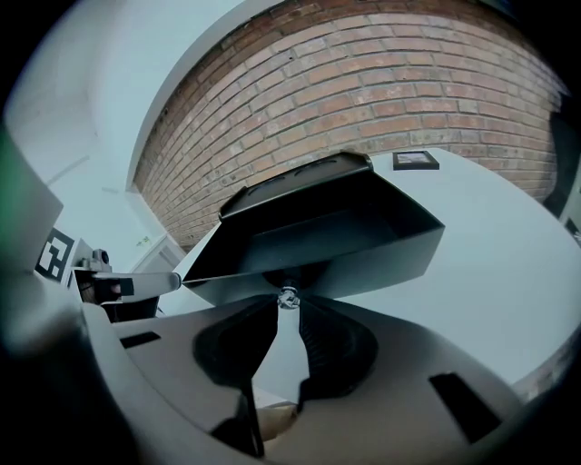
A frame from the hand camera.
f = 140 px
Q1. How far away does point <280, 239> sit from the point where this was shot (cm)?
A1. 20.9 centimetres.

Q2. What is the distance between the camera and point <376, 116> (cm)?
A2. 34.0 centimetres.

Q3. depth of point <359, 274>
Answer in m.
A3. 0.115 metres.

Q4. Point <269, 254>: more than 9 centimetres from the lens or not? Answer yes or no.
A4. Yes.

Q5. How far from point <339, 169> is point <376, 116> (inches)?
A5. 15.8 inches.

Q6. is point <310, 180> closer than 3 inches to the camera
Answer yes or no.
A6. No.

